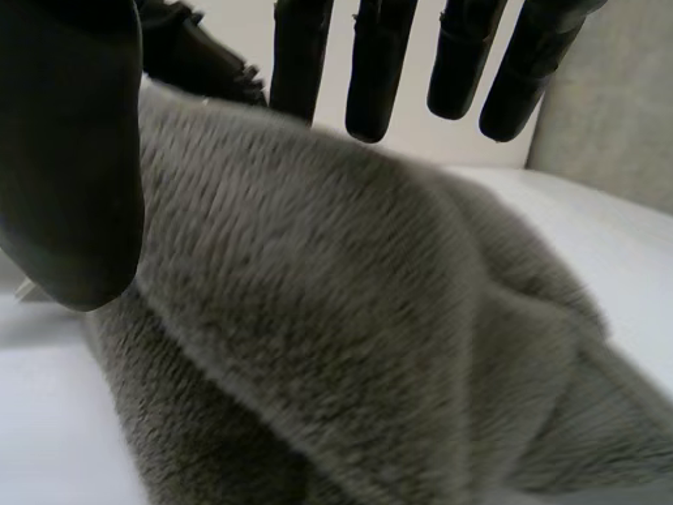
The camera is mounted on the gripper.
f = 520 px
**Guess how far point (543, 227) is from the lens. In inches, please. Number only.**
20.4

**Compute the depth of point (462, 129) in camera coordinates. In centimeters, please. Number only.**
77.1

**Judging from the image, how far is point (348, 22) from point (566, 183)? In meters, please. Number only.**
0.388

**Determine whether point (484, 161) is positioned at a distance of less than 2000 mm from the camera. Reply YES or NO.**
YES

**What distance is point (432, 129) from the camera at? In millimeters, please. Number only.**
753

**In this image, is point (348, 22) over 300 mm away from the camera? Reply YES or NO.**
YES

